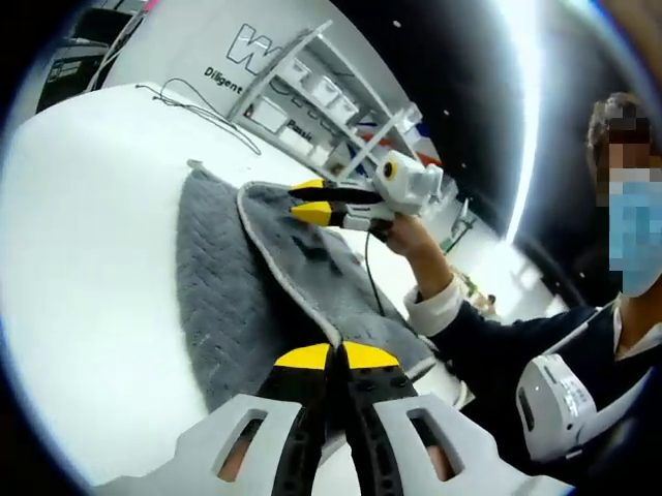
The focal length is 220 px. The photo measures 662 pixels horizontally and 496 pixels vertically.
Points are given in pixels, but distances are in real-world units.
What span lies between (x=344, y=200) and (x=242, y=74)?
2.601 metres

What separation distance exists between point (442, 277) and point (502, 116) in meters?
2.921

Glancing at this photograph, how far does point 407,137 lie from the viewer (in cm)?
280.1

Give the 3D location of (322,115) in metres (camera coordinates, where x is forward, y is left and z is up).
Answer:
(2.599, 0.169, 1.813)

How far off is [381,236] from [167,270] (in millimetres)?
280

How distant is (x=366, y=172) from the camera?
12.236ft

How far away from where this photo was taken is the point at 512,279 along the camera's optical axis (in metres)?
4.375

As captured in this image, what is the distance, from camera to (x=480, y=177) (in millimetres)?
3599

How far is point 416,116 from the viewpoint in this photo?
2560 millimetres

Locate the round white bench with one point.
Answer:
[83, 258]

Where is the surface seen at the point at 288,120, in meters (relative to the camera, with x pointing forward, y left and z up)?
(2.450, 0.600, 1.653)

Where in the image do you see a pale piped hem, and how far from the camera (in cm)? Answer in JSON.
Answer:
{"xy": [274, 269], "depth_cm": 18.6}

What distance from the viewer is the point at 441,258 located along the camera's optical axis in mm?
322

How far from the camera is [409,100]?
9.704 ft

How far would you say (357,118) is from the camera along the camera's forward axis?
111.42 inches

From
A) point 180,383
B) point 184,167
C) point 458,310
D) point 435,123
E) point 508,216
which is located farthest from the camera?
point 508,216

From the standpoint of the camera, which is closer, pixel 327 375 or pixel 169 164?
pixel 327 375

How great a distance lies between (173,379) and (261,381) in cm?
5.8

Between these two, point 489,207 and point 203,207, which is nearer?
point 203,207
